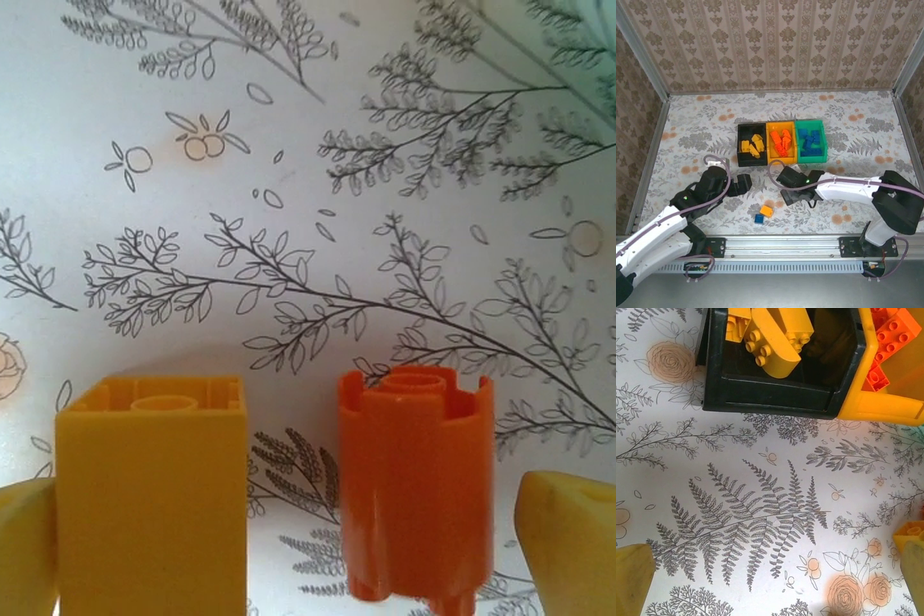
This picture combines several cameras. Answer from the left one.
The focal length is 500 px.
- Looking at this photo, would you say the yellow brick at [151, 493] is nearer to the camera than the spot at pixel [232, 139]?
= yes
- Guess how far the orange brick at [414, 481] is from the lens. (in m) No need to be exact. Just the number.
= 0.09
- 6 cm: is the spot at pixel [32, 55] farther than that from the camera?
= yes
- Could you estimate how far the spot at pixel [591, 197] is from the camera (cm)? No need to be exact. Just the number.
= 13
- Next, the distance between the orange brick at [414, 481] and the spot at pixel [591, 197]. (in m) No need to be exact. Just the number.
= 0.08
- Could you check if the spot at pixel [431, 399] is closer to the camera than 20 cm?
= yes
